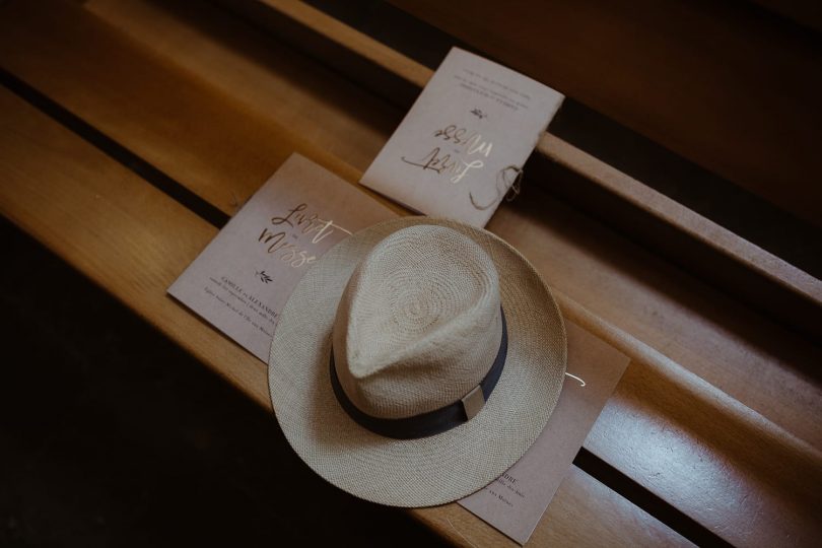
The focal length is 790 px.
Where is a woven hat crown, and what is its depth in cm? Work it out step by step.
Pixel: (416, 323)
Opposite edges: (371, 414), (461, 233)
Size in pixels = √((461 − 371)² + (414 − 233)²) = 202 px
Real size ≈ 17.9 cm
Distance = focal length × real size / size in pixels = 790 × 17.9 / 202 = 70.0 cm
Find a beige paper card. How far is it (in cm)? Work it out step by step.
Pixel: (272, 250)
Opposite edges: (205, 317), (341, 179)
Size in pixels = √((341 − 205)² + (317 − 179)²) = 194 px
Real size ≈ 21.5 cm
Distance = focal length × real size / size in pixels = 790 × 21.5 / 194 = 87.6 cm
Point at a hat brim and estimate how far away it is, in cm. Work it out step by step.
Pixel: (424, 455)
Opposite edges: (272, 400), (564, 369)
Size in pixels = √((564 − 272)² + (400 − 369)²) = 294 px
Real size ≈ 28.7 cm
Distance = focal length × real size / size in pixels = 790 × 28.7 / 294 = 77.1 cm
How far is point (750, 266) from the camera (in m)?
0.831
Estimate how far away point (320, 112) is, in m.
1.040
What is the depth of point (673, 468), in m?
0.778
